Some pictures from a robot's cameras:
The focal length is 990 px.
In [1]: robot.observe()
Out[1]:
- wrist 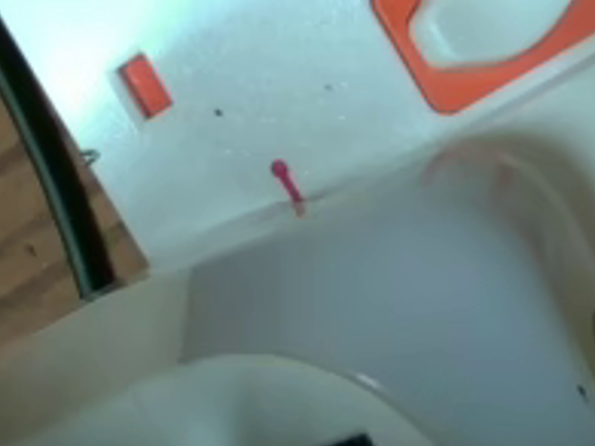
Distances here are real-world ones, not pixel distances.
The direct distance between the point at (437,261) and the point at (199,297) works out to 2 cm.
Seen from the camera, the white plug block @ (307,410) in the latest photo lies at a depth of 8 cm.
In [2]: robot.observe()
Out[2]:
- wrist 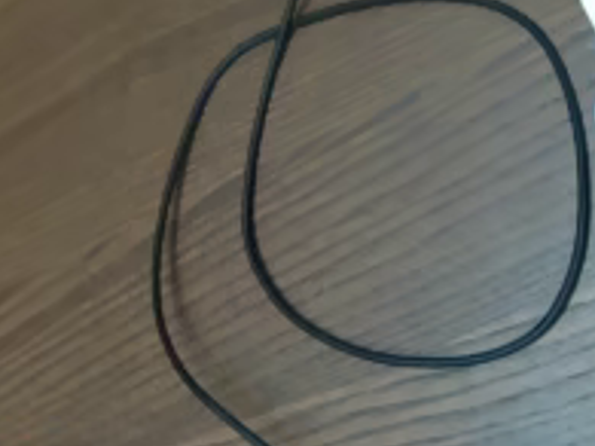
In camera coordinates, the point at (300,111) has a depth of 52 cm.
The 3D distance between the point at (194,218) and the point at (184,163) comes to 3 cm.
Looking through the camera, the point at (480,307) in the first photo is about 8 cm away.
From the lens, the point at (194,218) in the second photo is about 54 cm away.
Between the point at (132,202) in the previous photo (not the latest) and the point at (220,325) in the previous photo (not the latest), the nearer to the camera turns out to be the point at (220,325) in the previous photo (not the latest).
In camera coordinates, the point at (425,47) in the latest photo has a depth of 49 cm.
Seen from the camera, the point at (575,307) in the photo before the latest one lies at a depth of 8 cm.
